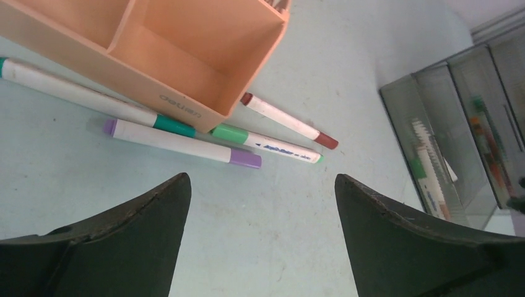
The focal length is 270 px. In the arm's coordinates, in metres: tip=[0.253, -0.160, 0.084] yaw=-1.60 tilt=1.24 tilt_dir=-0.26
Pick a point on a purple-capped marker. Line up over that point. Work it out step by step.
Purple-capped marker: pixel (128, 131)
Going straight down, the gripper lands at: (206, 194)
Error right in the picture ≈ -0.063 m
Error up in the picture ≈ 0.036 m
Picture right, in the arm's axes = (cos(yaw), sin(yaw)) = (cos(-1.60), sin(-1.60)) = (-0.029, -1.000)
Picture up, in the arm's axes = (-sin(yaw), cos(yaw)) = (1.000, -0.029)
Move = error right × picture right + error up × picture up = -0.063 × (-0.029, -1.000) + 0.036 × (1.000, -0.029) = (0.038, 0.062) m
Target = tip + move = (0.253, -0.160) + (0.038, 0.062) = (0.291, -0.098) m
Length of the move = √(0.038² + 0.062²) = 0.073 m
Lined up to begin with (within 0.02 m)? 0.073 ≥ 0.02, so no
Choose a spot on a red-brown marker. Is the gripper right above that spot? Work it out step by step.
Red-brown marker: pixel (252, 102)
Going straight down, the gripper lands at: (206, 194)
Error right in the picture ≈ 0.035 m
Error up in the picture ≈ 0.085 m
Picture right, in the arm's axes = (cos(yaw), sin(yaw)) = (cos(-1.60), sin(-1.60)) = (-0.029, -1.000)
Picture up, in the arm's axes = (-sin(yaw), cos(yaw)) = (1.000, -0.029)
Move = error right × picture right + error up × picture up = 0.035 × (-0.029, -1.000) + 0.085 × (1.000, -0.029) = (0.084, -0.037) m
Target = tip + move = (0.253, -0.160) + (0.084, -0.037) = (0.337, -0.197) m
Length of the move = √(0.084² + (-0.037)²) = 0.092 m
Lined up (within 0.02 m)? 0.092 ≥ 0.02, so no
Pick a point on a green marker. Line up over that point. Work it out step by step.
Green marker: pixel (230, 133)
Going straight down, the gripper lands at: (206, 194)
Error right in the picture ≈ 0.014 m
Error up in the picture ≈ 0.050 m
Picture right, in the arm's axes = (cos(yaw), sin(yaw)) = (cos(-1.60), sin(-1.60)) = (-0.029, -1.000)
Picture up, in the arm's axes = (-sin(yaw), cos(yaw)) = (1.000, -0.029)
Move = error right × picture right + error up × picture up = 0.014 × (-0.029, -1.000) + 0.050 × (1.000, -0.029) = (0.050, -0.015) m
Target = tip + move = (0.253, -0.160) + (0.050, -0.015) = (0.303, -0.175) m
Length of the move = √(0.050² + (-0.015)²) = 0.052 m
Lined up to begin with (within 0.02 m)? 0.052 ≥ 0.02, so no
